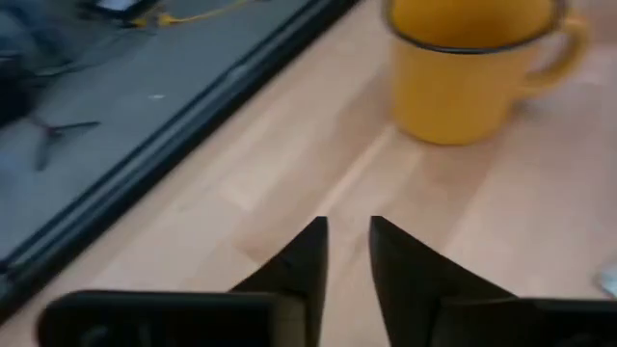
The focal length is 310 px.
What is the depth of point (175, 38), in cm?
223.6
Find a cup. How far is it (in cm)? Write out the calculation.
Pixel: (461, 34)
Opposite edges: (393, 72), (571, 72)
Span in the image = 571 - 393 = 178 px
Actual span ≈ 13.7 cm
Depth = focal length × actual span / span in the image = 310 × 13.7 / 178 = 23.9 cm
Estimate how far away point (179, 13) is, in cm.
244.4
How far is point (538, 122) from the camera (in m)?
0.26
